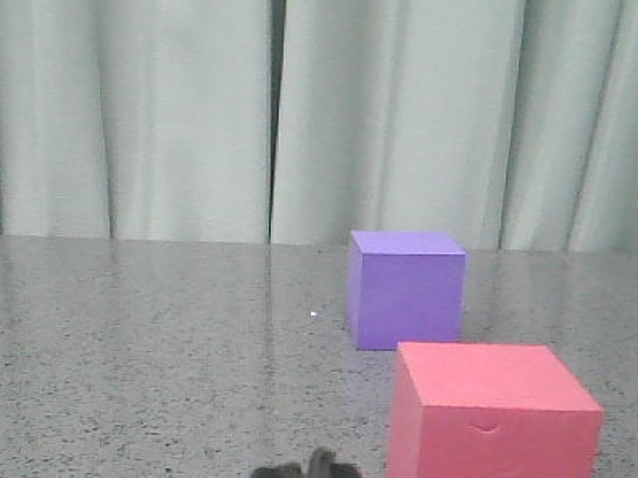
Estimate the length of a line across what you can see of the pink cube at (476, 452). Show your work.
True size: about 7.7 cm
Opposite edges: (389, 450), (594, 457)
Size in the image = sqrt((594 - 389)^2 + (457 - 450)^2) = 205 px
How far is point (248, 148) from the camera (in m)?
0.696
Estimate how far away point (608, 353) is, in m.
0.481
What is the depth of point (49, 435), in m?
0.354
